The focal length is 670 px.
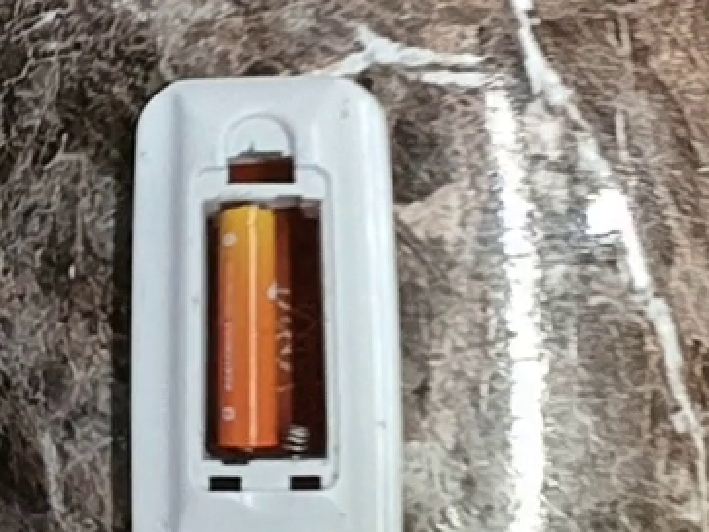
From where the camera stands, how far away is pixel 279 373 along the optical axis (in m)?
0.11

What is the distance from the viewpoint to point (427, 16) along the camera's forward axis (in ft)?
0.50

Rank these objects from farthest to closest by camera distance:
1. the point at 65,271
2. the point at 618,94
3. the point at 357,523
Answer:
the point at 618,94, the point at 65,271, the point at 357,523

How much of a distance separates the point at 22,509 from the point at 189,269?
63 mm

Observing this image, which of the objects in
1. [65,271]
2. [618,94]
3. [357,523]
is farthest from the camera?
[618,94]

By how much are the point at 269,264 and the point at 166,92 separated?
4.0cm

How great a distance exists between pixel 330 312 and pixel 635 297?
0.07 meters

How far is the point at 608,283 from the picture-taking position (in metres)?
0.14

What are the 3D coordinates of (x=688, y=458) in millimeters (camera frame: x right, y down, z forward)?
(78, 43, 138)

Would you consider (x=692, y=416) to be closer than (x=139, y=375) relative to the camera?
No

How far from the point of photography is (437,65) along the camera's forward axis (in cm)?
15.0

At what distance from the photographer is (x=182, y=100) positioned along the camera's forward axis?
122 mm

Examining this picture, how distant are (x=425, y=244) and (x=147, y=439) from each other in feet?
0.23

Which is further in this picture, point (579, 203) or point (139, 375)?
point (579, 203)

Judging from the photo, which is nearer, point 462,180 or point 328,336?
point 328,336

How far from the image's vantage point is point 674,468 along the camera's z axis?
0.450ft

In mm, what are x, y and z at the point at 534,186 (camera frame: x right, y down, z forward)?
(41, -18, 146)

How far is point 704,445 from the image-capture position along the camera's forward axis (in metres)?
0.14

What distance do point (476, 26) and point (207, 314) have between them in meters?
0.10

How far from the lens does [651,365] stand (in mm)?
141

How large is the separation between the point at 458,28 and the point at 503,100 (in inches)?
0.82

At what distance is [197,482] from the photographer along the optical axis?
0.11m

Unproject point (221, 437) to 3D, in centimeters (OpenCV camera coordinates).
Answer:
(-2.2, 2.9, 10.9)
